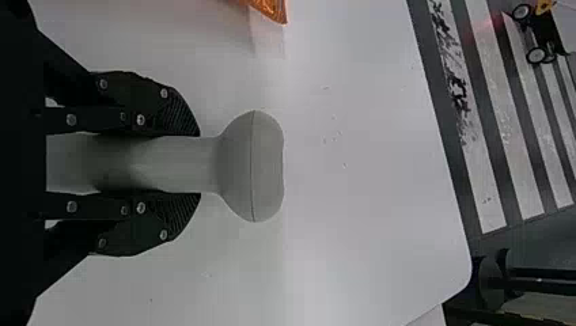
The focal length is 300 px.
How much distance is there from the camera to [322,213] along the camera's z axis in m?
0.289

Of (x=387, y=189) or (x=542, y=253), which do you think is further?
(x=542, y=253)

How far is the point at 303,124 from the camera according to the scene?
0.983 feet

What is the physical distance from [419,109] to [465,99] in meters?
2.231

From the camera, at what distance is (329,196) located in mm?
298

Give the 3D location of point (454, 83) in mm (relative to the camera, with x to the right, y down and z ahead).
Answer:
(1242, -601, 2251)

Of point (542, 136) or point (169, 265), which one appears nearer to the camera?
point (169, 265)

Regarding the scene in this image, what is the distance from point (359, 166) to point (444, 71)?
7.419 ft

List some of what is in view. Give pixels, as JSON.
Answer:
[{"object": "scanner", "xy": [250, 166]}]

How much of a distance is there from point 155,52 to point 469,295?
2.091 metres

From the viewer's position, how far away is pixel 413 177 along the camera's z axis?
1.269ft

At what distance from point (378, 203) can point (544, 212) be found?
3.287 metres

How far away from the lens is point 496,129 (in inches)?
98.71

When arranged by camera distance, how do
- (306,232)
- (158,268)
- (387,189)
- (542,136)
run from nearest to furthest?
1. (158,268)
2. (306,232)
3. (387,189)
4. (542,136)

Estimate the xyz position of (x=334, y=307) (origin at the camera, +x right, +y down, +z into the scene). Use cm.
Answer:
(3.9, 13.6, 27.3)

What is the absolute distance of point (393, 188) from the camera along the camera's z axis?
0.358 m

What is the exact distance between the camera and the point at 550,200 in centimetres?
289.4

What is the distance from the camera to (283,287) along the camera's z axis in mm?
247
